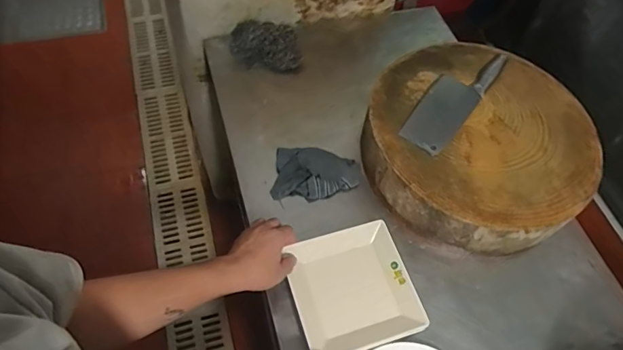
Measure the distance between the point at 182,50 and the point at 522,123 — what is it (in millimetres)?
809

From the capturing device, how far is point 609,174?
1.826 m

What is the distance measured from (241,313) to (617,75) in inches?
75.33

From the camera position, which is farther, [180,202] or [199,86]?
[180,202]

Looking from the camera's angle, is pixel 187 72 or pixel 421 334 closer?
pixel 421 334

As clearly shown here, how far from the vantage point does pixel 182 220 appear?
1.816m

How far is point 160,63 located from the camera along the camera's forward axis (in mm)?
2321

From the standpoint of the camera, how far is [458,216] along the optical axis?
27.58 inches

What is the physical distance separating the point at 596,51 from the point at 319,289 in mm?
1796

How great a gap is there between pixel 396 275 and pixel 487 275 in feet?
0.601

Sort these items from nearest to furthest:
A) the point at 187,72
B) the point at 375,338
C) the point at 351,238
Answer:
the point at 375,338 → the point at 351,238 → the point at 187,72

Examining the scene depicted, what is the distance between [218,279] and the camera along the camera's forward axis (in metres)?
0.576

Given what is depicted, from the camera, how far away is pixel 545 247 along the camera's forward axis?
80.5cm

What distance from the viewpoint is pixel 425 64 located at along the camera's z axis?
2.860 feet

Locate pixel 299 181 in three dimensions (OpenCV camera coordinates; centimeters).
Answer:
(-2.2, 1.2, 82.8)

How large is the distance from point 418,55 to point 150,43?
74.48 inches

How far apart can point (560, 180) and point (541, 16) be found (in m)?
1.553

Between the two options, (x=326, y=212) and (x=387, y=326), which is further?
(x=326, y=212)

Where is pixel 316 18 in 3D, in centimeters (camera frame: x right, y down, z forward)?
(1.3, -39.1, 109.9)

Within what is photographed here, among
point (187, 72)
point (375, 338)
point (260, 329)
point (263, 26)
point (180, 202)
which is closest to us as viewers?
point (375, 338)

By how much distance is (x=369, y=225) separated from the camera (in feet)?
2.486

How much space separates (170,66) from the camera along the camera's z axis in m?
2.289

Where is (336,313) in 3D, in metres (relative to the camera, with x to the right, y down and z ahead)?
(0.040, 0.218, 0.694)
